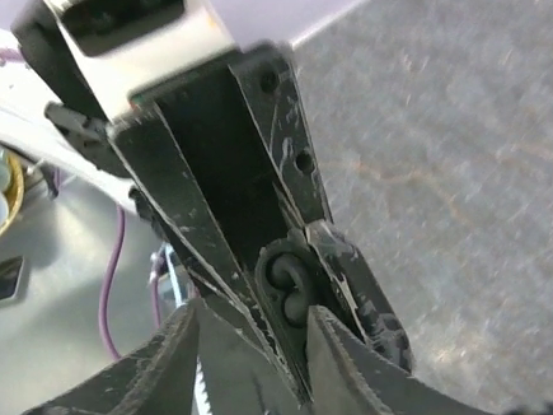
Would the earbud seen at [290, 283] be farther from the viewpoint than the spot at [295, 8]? no
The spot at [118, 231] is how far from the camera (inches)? 24.9 inches
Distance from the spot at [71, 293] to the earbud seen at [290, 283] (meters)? 0.547 meters
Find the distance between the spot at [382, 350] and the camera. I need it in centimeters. 15.5 centimeters
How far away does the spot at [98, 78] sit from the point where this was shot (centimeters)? 19.1 centimeters
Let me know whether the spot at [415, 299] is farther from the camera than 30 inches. no
